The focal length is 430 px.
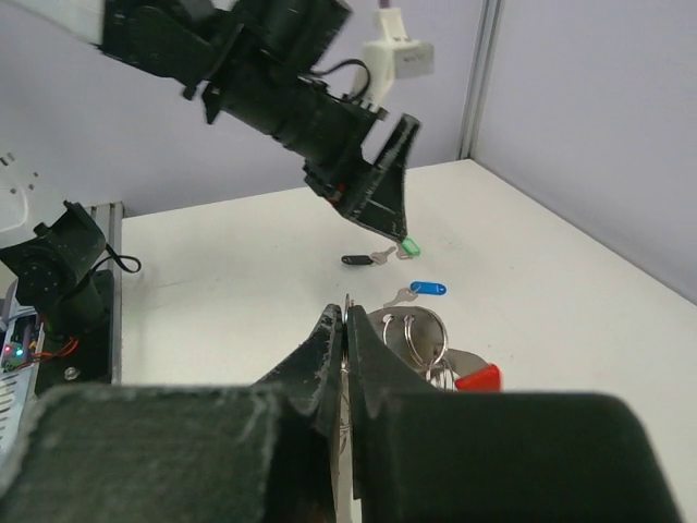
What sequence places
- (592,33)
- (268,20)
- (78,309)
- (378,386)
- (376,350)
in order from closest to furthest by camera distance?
(378,386)
(376,350)
(268,20)
(78,309)
(592,33)

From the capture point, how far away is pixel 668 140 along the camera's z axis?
57.7cm

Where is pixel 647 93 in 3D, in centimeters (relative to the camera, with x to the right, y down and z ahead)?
(41.7, -24.0, 58.8)

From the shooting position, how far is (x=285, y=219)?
2.327 ft

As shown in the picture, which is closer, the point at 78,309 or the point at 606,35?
the point at 78,309

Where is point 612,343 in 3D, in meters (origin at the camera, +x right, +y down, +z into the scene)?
(0.314, 0.095, 0.502)

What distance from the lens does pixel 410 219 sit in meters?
0.718

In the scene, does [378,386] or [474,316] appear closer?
[378,386]

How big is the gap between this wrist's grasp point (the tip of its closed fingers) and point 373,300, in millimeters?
407

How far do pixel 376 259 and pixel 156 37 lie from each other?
40.4cm

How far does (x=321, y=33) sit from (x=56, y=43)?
20.08 inches

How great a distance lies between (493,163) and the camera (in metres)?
0.903

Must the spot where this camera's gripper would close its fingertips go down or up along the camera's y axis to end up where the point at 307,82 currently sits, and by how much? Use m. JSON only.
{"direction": "up", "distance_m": 0.162}

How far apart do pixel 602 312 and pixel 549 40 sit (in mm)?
474

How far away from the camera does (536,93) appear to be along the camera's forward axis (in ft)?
2.503

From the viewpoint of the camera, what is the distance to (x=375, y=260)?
619 millimetres

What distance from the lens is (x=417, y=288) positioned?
0.571 m

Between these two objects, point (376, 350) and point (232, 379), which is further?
point (232, 379)

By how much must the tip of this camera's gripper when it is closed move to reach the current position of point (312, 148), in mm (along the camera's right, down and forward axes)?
(-30, -114, 203)

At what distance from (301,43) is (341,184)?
116mm

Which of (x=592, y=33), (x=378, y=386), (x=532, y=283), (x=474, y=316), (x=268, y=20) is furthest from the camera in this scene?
(x=592, y=33)

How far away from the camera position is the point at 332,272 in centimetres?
59.9

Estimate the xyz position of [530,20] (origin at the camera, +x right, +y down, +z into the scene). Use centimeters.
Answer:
(31.9, -43.1, 74.0)

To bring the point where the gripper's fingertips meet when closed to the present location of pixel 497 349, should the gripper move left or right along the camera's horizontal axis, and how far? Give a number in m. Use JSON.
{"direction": "right", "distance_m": 0.172}

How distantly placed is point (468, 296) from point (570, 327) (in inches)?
5.01

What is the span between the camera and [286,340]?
49.4 cm

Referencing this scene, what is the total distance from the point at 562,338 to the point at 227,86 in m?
0.456
